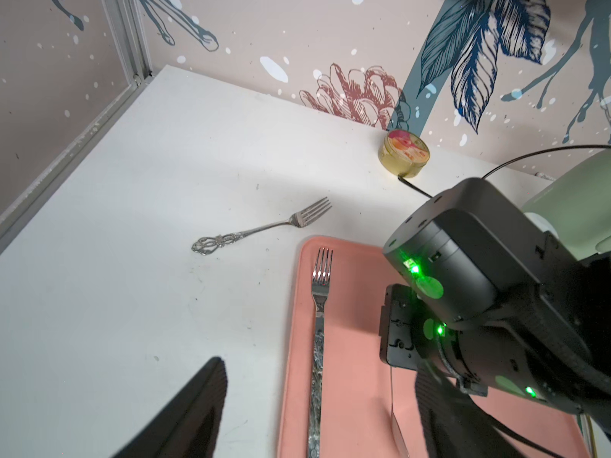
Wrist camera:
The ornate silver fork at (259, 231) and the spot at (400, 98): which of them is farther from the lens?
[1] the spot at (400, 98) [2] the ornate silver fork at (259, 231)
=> 1
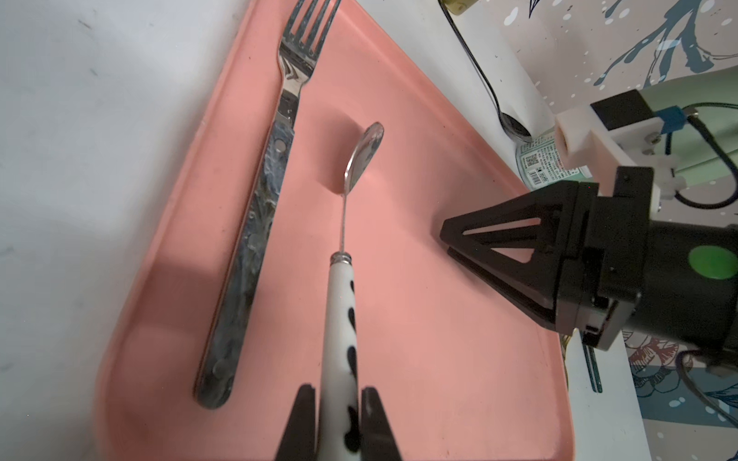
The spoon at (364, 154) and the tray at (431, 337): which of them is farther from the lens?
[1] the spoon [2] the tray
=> 2
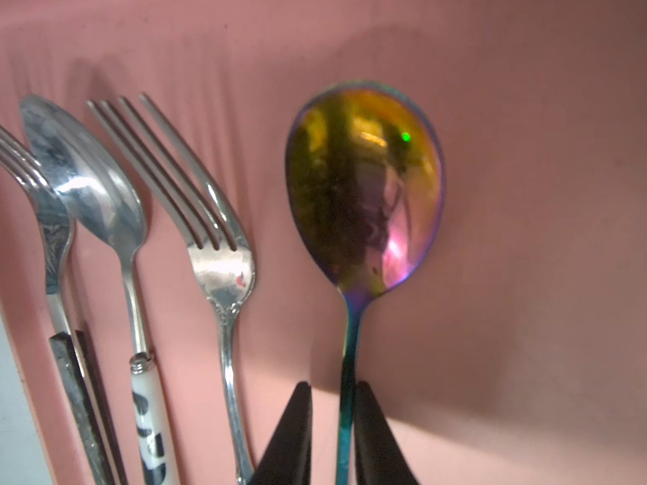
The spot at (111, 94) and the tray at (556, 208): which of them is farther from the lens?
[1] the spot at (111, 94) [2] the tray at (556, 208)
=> 1
